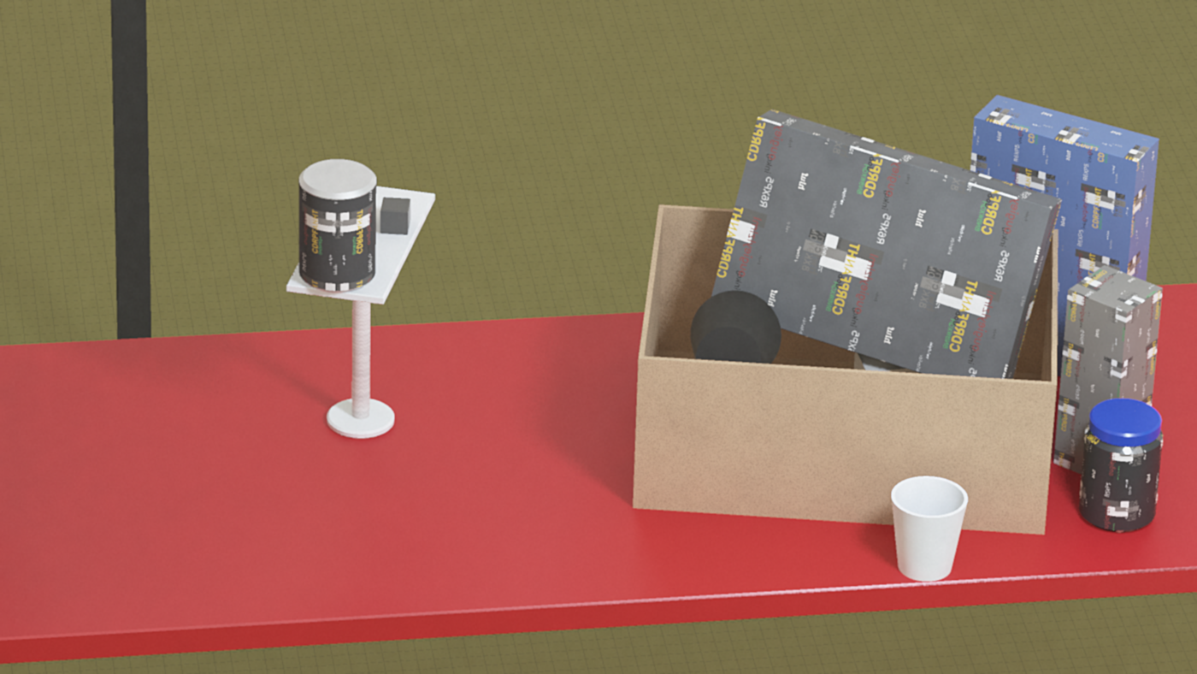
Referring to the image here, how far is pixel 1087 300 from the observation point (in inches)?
211.99

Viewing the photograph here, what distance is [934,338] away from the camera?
545.7 centimetres

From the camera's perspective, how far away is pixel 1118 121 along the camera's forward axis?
26.102ft

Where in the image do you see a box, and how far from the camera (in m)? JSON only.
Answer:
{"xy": [887, 249], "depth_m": 5.453}

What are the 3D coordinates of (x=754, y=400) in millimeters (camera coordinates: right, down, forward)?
(150, 61, 5333)

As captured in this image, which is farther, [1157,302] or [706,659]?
[706,659]

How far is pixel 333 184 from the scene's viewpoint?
208.13 inches

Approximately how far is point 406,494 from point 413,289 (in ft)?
6.866

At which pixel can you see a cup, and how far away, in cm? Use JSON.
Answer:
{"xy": [927, 525], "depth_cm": 526.5}

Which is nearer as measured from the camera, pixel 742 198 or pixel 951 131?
pixel 742 198

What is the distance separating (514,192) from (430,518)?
238.4 centimetres

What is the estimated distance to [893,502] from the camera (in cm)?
528.0

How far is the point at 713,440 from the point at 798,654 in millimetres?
1446

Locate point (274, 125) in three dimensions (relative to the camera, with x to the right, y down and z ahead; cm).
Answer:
(-46.0, -30.0, 787.8)

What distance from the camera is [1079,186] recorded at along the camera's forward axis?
5522 millimetres

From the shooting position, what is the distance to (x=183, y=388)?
18.281 feet

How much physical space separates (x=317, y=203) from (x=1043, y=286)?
0.781m

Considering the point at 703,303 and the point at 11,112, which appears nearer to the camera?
the point at 703,303

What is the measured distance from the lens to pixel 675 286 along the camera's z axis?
5616mm
